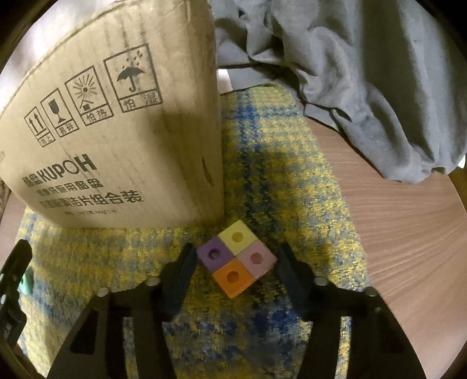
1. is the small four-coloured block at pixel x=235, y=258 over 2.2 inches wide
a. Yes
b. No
b.
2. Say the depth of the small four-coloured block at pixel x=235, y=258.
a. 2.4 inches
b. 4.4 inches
b.
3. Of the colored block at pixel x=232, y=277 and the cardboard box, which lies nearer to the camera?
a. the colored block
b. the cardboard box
b.
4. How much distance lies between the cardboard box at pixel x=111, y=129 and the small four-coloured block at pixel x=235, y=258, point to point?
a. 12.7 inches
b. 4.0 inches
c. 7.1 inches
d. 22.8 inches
b.
